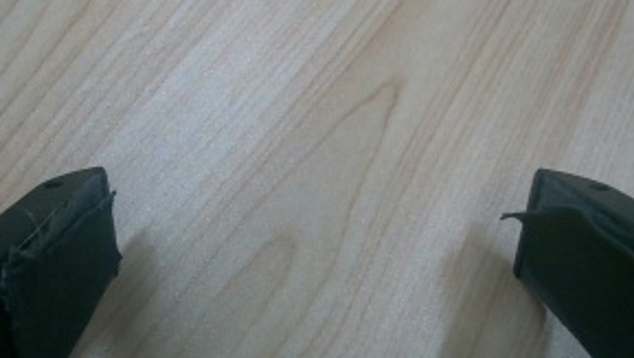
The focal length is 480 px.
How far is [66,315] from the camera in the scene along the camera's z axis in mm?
70

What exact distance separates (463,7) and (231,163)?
0.08 meters

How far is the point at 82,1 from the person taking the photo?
128 mm

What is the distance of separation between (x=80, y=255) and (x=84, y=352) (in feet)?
0.09

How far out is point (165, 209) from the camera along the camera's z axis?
4.06 inches

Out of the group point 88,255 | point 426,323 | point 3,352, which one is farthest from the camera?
point 426,323

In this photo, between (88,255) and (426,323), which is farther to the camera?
(426,323)

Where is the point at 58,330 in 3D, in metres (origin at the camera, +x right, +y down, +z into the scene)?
(-0.039, 0.023, 0.067)

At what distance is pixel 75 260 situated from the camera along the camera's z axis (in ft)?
0.24

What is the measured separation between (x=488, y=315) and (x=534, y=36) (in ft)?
0.26

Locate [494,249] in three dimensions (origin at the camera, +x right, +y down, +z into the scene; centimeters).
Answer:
(3.8, 1.5, 10.6)

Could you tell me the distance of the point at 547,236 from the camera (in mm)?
86

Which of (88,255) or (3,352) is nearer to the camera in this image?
(3,352)

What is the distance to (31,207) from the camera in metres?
0.07

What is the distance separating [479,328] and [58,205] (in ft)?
0.27

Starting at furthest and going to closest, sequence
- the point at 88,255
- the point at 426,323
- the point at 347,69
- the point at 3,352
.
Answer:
the point at 347,69, the point at 426,323, the point at 88,255, the point at 3,352

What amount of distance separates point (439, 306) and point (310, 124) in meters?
0.05

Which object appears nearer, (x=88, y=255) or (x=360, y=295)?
(x=88, y=255)

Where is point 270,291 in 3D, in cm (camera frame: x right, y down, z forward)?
(-1.0, 2.3, 9.8)

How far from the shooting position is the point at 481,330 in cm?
9.8

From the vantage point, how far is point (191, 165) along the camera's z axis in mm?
108

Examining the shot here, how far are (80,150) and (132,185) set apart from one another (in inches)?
0.64

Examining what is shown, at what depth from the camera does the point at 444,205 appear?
0.360 feet
